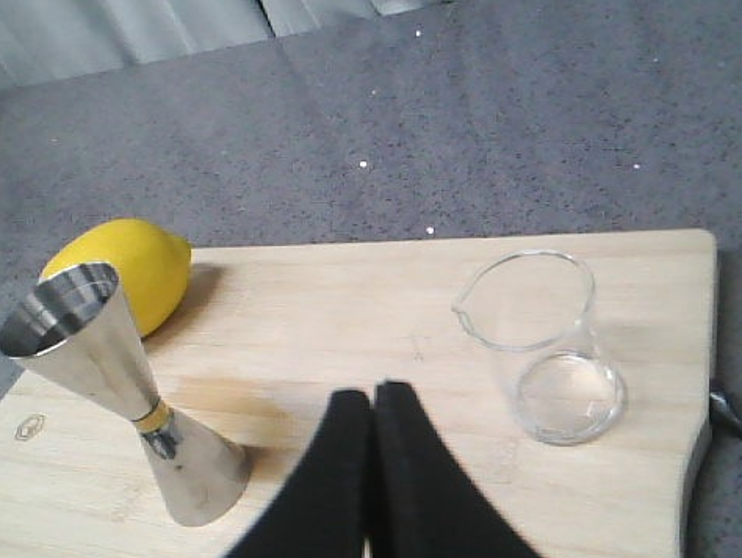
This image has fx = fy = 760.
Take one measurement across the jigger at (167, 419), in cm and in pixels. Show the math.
Actual span ≈ 12.2 cm
Endpoints: (35, 287), (239, 492)
Span in the image = √((239 - 35)² + (492 - 287)²) = 289 px
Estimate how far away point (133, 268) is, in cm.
40.7
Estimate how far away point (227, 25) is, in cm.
78.8
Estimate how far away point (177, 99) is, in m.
0.74
